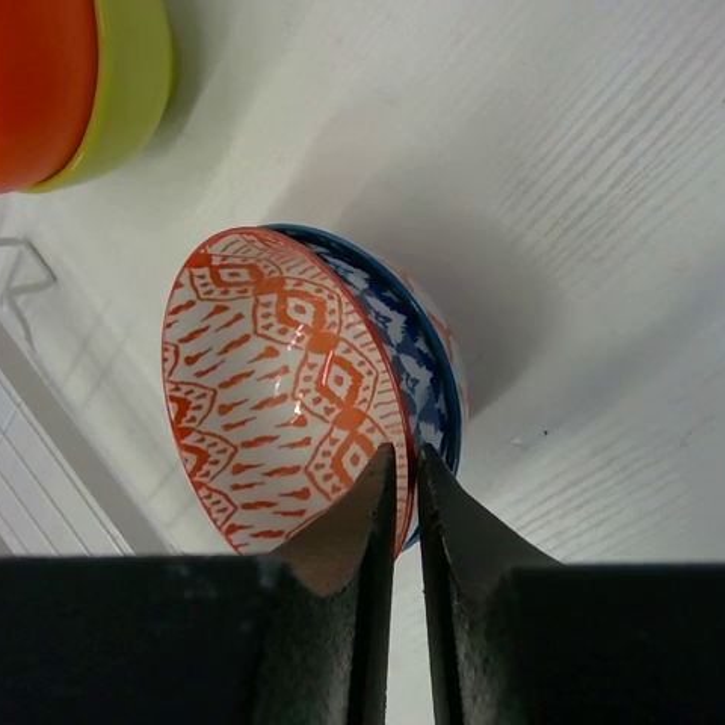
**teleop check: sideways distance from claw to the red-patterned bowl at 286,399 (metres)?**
0.049 metres to the left

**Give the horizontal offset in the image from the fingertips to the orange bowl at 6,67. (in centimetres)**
11.7 centimetres to the left

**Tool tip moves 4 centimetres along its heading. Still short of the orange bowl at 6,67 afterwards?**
Yes

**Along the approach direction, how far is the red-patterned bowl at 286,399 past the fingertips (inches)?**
2.3 inches

